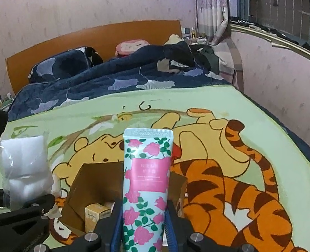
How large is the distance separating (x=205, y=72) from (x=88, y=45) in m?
1.130

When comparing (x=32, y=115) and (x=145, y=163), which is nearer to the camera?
(x=145, y=163)

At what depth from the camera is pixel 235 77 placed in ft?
4.807

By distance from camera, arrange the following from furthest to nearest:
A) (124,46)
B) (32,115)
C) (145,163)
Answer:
(124,46)
(32,115)
(145,163)

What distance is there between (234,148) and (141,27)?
5.157 ft

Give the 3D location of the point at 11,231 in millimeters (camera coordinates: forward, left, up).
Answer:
(68, 96, -65)

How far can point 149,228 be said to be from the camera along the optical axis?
0.092 meters

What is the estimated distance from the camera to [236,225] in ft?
1.232

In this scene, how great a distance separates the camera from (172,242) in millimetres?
74

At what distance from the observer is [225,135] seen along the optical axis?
0.682 m

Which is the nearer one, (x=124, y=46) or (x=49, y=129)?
(x=49, y=129)

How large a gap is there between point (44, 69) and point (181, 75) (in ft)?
4.155

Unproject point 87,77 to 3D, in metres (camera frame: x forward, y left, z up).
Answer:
(1.247, 0.517, 0.400)

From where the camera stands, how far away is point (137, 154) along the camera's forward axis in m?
0.113

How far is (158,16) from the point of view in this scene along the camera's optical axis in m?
1.652

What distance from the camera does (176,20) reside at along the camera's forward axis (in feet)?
5.598

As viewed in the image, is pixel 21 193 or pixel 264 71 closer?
pixel 21 193

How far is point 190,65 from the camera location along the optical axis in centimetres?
140.5

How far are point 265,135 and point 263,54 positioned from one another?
3.044 feet

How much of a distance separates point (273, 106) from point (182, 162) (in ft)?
3.847

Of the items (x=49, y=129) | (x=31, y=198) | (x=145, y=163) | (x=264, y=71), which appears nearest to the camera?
(x=145, y=163)

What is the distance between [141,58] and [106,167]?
124.5 cm

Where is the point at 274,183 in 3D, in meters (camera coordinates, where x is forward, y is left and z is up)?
(0.480, -0.433, -0.178)
